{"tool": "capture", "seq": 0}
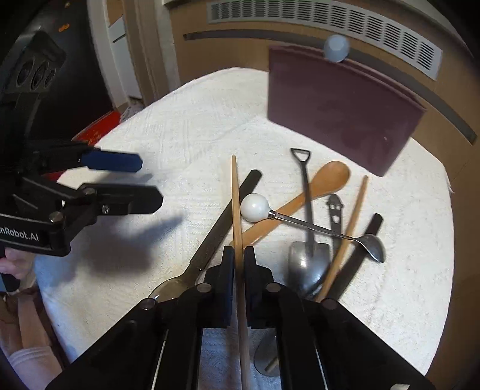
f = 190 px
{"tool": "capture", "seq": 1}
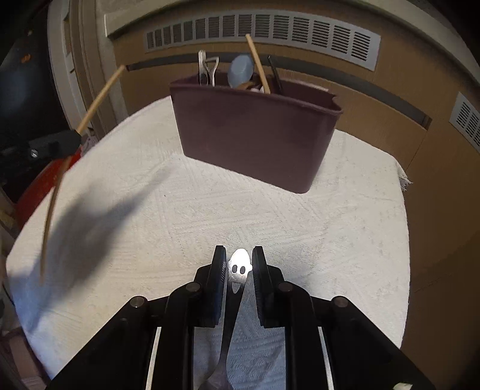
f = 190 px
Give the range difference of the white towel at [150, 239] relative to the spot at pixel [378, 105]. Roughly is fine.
-73 mm
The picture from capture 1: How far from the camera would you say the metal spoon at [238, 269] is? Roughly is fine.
121 mm
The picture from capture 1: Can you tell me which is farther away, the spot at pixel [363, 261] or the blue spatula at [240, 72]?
the blue spatula at [240, 72]
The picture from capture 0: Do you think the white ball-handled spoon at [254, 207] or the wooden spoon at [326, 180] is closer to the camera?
the white ball-handled spoon
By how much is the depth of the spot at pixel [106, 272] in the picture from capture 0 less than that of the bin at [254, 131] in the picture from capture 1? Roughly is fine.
48 mm
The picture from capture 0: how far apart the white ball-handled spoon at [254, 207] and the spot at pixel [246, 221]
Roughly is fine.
15 mm
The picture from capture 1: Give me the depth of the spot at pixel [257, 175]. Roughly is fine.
211 mm
